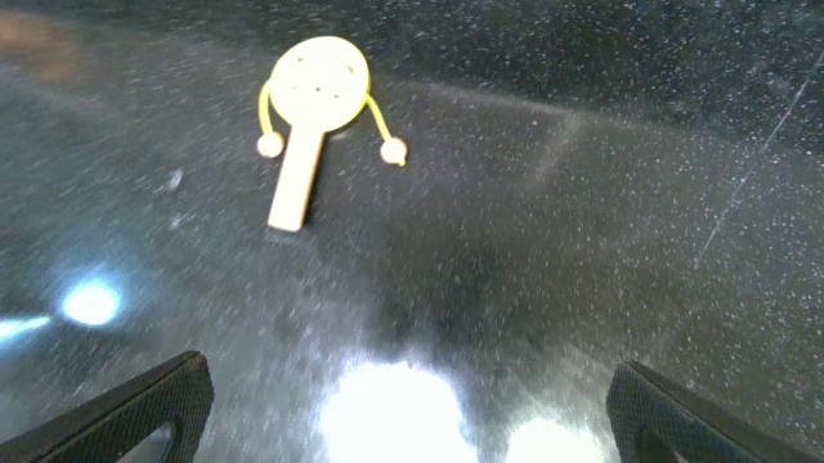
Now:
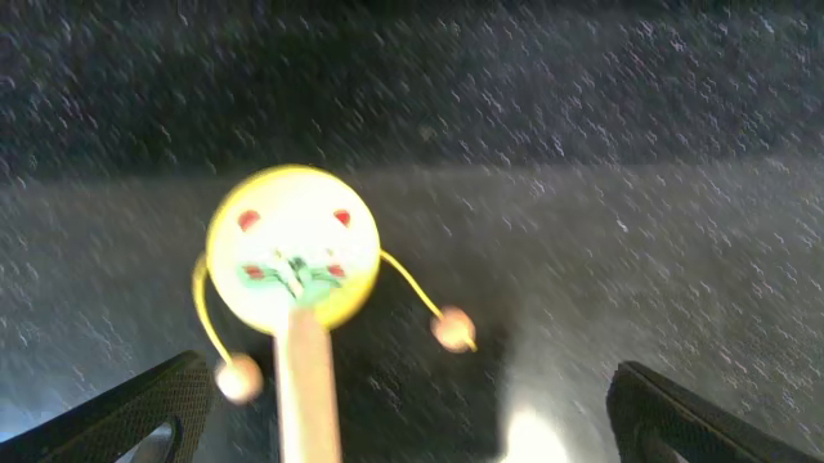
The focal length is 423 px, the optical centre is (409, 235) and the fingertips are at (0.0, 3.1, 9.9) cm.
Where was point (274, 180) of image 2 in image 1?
[318, 39]
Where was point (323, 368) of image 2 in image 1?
[315, 150]
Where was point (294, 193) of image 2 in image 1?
[327, 50]
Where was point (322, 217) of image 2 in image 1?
[338, 66]
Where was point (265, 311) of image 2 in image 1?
[294, 111]
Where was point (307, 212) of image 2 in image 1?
[330, 62]
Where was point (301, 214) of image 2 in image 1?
[327, 62]
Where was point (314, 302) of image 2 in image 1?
[321, 113]
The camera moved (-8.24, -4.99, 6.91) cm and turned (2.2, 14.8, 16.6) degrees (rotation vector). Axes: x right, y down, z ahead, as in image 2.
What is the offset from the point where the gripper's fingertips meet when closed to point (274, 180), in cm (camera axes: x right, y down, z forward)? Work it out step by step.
Match in image 1: (318, 39)
Lens distortion: small
With the camera's turn undone = (318, 39) rotated by (-2.2, -14.8, -16.6) degrees = (140, 91)
Shift in x = 140 - 274 = -134 px
Pixels from centre = 140 - 409 = -269 px
Depth = (focal length × move right - pixels from centre × move ahead) / shift = (423 × (-8.24) - (-269) × 6.91) / (-134) = (-3485.52 - (-1858.79)) / (-134) = -1626.73 / (-134) = 12.1 cm
Right of the camera = (x - centre x) × depth / focal length = (274 - 409) × 12.1 / 423 = -3.9 cm
Down from the camera = (y - centre y) × depth / focal length = (180 - 235) × 12.1 / 423 = -1.6 cm
From the fingertips = (right, down, depth) - fingertips = (-3.9, -1.6, 12.1) - (0.0, 3.1, 9.9) = (-3.9, -4.7, 2.2) cm
Would closing now pinch that exact spot? no
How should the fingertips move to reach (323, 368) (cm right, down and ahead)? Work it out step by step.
Match in image 1: (315, 150)
Lens distortion: small
With the camera's turn undone = (315, 150) rotated by (-2.2, -14.8, -16.6) degrees = (172, 209)
Shift in y = 209 - 368 = -159 px
Pixels from centre = 209 - 235 = -26 px
Depth = (focal length × move down - pixels from centre × move ahead) / shift = (423 × (-4.99) - (-26) × 6.91) / (-159) = (-2110.77 - (-179.66)) / (-159) = -1931.11 / (-159) = 12.1 cm
Right of the camera = (x - centre x) × depth / focal length = (323 - 409) × 12.1 / 423 = -2.5 cm
Down from the camera = (y - centre y) × depth / focal length = (368 - 235) × 12.1 / 423 = 3.8 cm
From the fingertips = (right, down, depth) - fingertips = (-2.5, 3.8, 12.1) - (0.0, 3.1, 9.9) = (-2.5, 0.7, 2.2) cm
Would closing now pinch that exact spot? maybe
